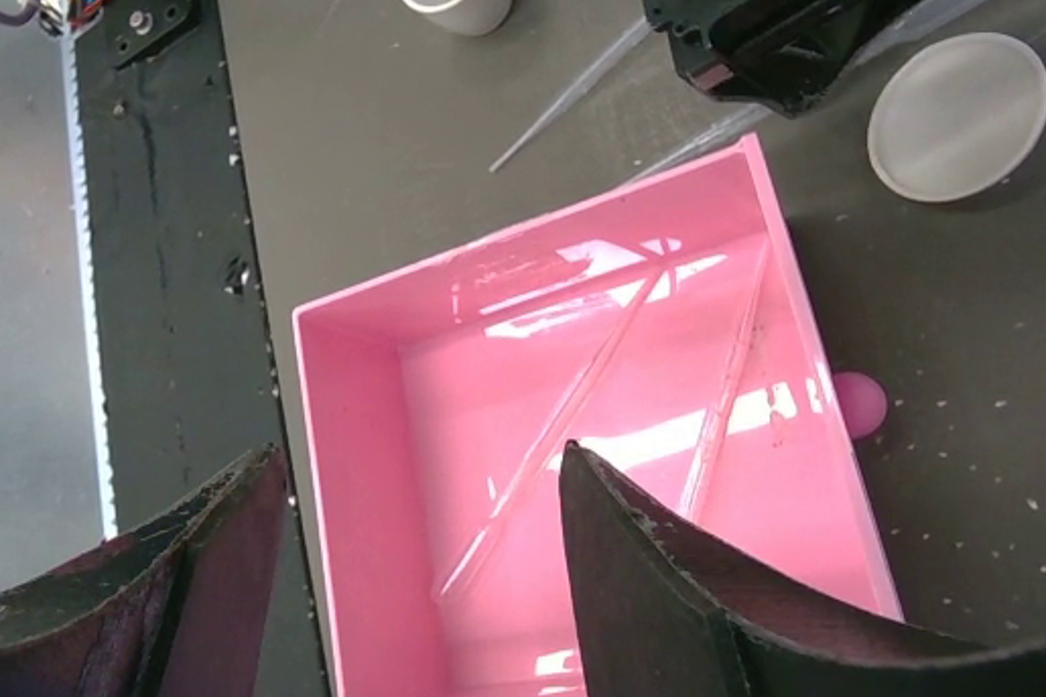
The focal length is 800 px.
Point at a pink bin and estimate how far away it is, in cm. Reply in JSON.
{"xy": [323, 519], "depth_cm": 27.2}
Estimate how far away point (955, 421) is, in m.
0.248
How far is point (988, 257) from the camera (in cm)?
25.1
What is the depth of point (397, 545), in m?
0.306
